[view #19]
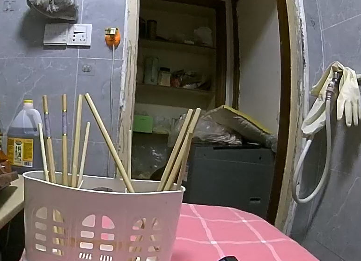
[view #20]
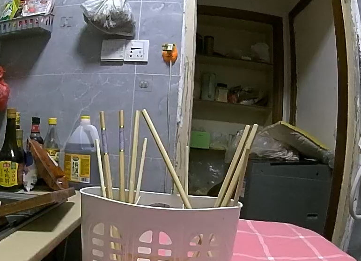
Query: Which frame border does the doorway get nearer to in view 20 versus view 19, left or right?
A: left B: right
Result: B
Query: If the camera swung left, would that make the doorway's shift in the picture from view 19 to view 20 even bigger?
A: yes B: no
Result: A
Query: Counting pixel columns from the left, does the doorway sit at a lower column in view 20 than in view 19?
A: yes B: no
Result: B
